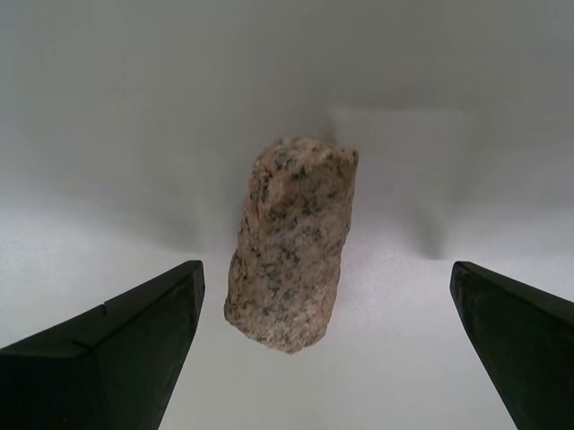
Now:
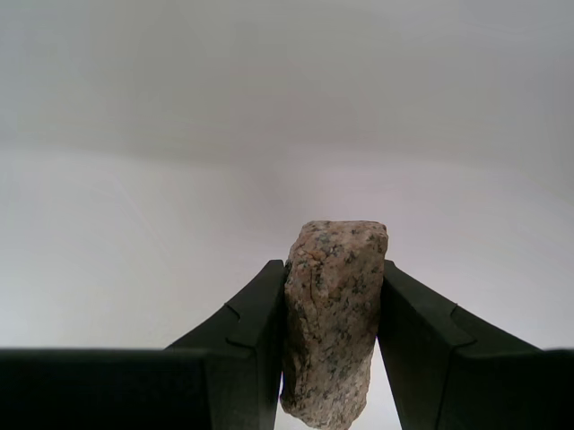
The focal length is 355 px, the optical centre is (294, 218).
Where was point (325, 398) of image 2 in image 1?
moved
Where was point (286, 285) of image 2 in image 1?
on the gripper
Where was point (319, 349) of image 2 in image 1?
moved
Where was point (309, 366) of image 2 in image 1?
moved
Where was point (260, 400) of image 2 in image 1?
on the gripper
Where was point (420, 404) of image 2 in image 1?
on the gripper
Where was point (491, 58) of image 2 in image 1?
out of view
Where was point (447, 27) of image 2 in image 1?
out of view
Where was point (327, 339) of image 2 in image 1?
moved
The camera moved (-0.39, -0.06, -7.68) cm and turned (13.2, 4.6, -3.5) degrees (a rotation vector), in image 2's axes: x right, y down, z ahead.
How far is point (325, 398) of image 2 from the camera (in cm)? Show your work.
In image 1: it moved, so can't triangulate
Depth: about 9.1 cm
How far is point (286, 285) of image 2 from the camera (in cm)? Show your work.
In image 1: it moves with the camera, so can't triangulate
Depth: about 8.7 cm
